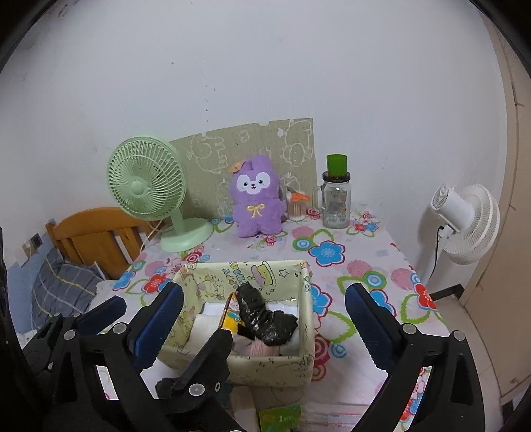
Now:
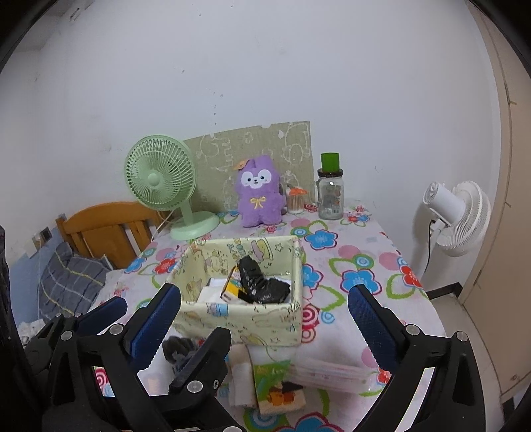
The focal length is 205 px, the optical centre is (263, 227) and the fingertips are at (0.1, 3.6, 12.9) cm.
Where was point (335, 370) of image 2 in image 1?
[349, 417]
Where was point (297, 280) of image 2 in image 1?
[308, 323]
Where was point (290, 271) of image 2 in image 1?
[296, 298]
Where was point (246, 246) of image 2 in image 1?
[244, 271]
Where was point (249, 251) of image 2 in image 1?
[248, 277]
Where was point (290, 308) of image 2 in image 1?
[303, 362]
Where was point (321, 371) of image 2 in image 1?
[334, 420]
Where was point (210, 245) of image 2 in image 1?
[202, 269]
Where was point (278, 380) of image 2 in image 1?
[287, 428]
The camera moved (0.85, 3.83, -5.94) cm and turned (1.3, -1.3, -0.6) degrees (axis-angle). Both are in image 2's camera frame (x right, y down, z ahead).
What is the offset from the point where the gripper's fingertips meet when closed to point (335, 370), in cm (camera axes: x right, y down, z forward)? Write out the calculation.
In image 1: (349, 417)
Lens distortion: too large to triangulate
Depth ≈ 18.2 cm
Right of the camera ≈ 8.2 cm
Down from the camera ≈ 16.4 cm
Offset = (right, down, depth) − fingertips = (8.2, 16.4, 18.2) − (0.1, 3.6, 12.9) = (8.1, 12.8, 5.3) cm
Would closing now pinch that exact spot? no
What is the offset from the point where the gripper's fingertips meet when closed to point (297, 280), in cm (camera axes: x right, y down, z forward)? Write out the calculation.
In image 1: (308, 323)
Lens distortion: too large to triangulate
Depth ≈ 24.5 cm
Right of the camera ≈ 4.1 cm
Down from the camera ≈ 6.5 cm
Offset = (right, down, depth) − fingertips = (4.1, 6.5, 24.5) − (0.1, 3.6, 12.9) = (4.0, 2.9, 11.6) cm
Would closing now pinch that exact spot? no
